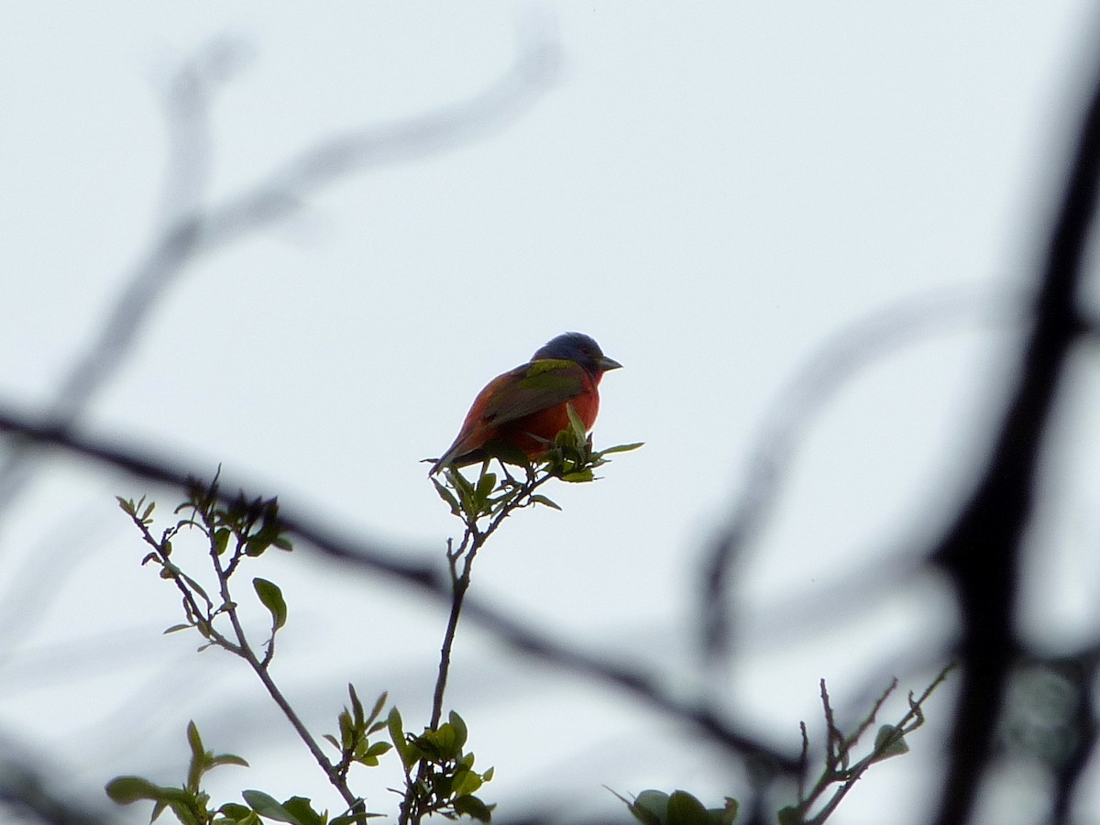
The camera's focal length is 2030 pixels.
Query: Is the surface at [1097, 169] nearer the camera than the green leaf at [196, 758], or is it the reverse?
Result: The surface at [1097, 169]
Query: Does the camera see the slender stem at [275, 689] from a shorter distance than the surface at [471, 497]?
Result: Yes
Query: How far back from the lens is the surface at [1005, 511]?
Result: 83.6 centimeters
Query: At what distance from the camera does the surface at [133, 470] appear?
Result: 92.4 centimeters
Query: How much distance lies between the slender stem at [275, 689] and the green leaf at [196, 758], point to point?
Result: 9.4 centimeters
